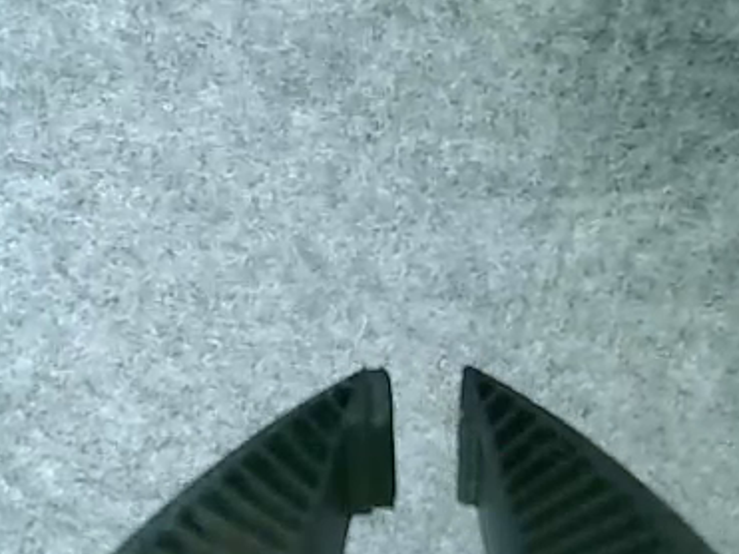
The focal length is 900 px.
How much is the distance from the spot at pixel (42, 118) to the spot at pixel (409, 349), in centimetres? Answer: 8.9
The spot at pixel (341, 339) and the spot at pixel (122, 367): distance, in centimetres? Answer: 4.8
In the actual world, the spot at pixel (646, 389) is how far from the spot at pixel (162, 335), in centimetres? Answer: 10.8
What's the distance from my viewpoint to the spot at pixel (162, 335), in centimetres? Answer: 19.9
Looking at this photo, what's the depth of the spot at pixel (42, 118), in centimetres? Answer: 18.4
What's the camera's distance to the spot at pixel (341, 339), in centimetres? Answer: 19.8
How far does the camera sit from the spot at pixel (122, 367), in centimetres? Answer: 20.2
